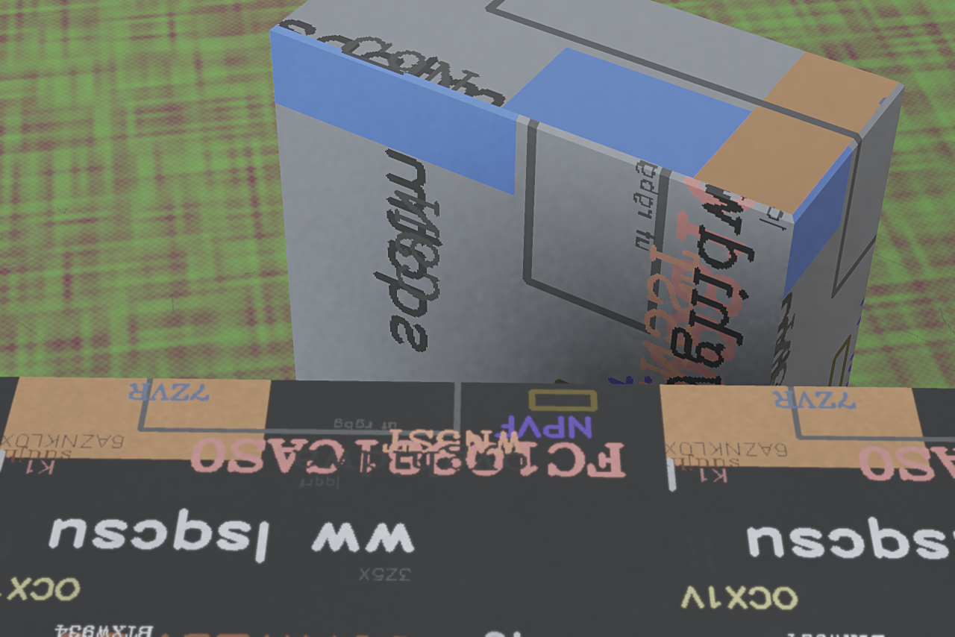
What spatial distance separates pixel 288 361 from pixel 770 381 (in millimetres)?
238

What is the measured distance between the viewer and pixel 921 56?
2.034 feet

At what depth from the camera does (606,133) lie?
0.932ft

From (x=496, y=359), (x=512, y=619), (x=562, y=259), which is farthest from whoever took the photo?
(x=496, y=359)

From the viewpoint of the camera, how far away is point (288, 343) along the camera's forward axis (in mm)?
514

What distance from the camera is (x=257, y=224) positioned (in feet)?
1.810

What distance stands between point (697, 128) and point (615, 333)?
37mm

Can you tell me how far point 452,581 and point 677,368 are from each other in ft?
0.424

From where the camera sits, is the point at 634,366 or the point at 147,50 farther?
the point at 147,50

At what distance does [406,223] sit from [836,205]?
7.2 cm

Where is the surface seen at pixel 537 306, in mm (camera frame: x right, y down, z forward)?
(10, -2, 309)

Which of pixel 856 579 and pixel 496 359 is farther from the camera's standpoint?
pixel 496 359

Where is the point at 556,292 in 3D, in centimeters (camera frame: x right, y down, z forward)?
(1.3, -0.4, 30.5)

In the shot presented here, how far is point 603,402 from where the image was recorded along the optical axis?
194 millimetres

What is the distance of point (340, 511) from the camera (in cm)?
18.2

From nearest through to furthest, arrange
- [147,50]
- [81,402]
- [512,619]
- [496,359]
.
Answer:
[512,619], [81,402], [496,359], [147,50]

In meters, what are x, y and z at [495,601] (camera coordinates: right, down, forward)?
(0.002, 0.026, 0.174)

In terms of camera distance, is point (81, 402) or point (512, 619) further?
point (81, 402)

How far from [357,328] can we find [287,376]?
169mm

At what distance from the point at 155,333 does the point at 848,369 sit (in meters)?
0.237

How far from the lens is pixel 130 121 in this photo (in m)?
0.589

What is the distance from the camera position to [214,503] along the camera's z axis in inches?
7.20

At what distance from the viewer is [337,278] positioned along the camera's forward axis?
33.3cm
